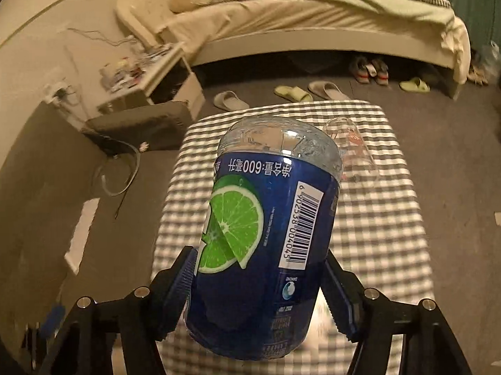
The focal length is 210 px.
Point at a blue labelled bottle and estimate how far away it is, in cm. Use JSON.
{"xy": [269, 220], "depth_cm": 8.4}
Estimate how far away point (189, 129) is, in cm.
41.5
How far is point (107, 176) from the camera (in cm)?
74.2
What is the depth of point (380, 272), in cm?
21.8
